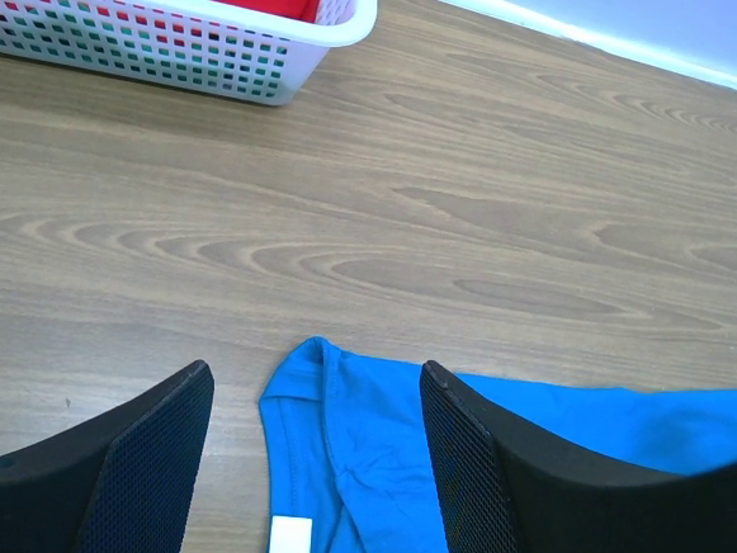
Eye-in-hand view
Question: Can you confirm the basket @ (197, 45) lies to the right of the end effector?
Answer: No.

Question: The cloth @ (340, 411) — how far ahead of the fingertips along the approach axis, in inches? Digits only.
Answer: 2.8

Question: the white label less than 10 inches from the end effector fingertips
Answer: Yes.

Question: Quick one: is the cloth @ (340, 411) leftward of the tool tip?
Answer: No.

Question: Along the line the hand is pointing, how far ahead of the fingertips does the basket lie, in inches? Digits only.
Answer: 9.6

